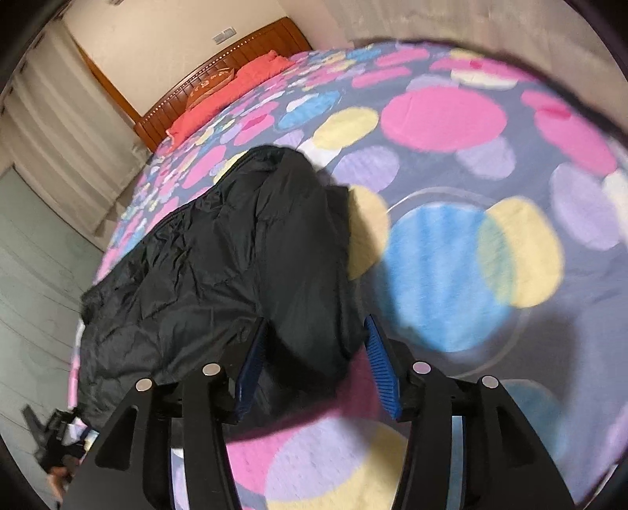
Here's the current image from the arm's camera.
Report the depth value at the spot at (292, 95). Answer in inches.
=> 21.2 inches
Compare the depth of the spot at (421, 254) and the spot at (179, 188). Which is farther?
=> the spot at (179, 188)
How far into the scene is the spot at (487, 318), counting from the camera? Answer in inches.
=> 4.7 inches
Camera-to-spot at (134, 243) range? Answer in inches.
=> 20.9 inches
How far does the camera sit from the spot at (460, 190)? Answer in inches.
=> 6.6 inches
